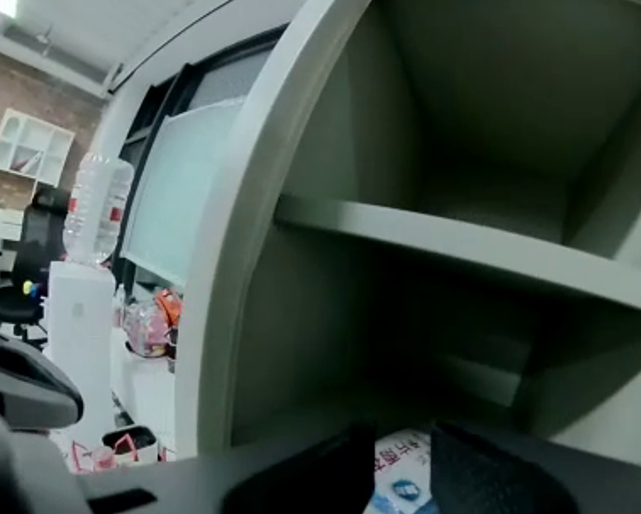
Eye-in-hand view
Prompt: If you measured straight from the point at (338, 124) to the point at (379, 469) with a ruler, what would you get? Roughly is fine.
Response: approx 30 centimeters

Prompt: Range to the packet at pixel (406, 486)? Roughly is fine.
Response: Close to 14 centimeters.

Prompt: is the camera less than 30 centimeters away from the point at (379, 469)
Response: Yes

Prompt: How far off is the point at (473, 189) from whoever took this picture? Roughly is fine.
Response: Somewhere near 44 centimeters.

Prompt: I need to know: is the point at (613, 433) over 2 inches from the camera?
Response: Yes

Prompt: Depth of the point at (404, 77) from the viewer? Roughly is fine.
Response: 30 centimeters.

